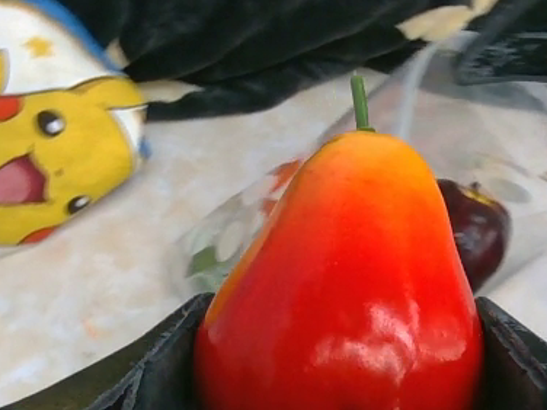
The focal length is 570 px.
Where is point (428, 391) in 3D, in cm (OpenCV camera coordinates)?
(2.7, 3.3, 9.6)

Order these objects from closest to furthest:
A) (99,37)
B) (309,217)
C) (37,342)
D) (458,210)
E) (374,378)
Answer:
(374,378) → (309,217) → (458,210) → (37,342) → (99,37)

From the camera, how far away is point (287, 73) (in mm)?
551

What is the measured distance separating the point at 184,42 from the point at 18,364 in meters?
0.28

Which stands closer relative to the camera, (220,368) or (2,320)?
(220,368)

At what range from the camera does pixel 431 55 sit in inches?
9.52

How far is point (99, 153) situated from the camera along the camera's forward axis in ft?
1.40

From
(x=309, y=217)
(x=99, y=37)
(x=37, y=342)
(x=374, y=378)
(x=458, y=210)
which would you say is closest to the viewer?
(x=374, y=378)

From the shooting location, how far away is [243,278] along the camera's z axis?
0.11 metres

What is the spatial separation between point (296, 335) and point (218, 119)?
0.45m

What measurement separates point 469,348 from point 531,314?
1.362 ft

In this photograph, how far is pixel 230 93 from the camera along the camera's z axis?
1.774 feet

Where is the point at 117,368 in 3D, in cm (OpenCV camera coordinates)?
(-2.7, 2.8, 9.9)

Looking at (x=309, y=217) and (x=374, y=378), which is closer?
(x=374, y=378)

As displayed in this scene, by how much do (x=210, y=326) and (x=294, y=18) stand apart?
0.43 m

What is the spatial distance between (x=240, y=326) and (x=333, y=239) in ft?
0.08

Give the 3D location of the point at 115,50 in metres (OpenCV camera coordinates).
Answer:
(-0.125, -0.124, 0.481)

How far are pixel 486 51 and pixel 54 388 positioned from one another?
0.21 metres

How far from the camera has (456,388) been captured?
0.10 m

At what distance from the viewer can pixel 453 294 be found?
0.359 ft

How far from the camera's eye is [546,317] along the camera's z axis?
468 mm

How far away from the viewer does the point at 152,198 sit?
0.48 m

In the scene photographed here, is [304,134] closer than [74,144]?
No
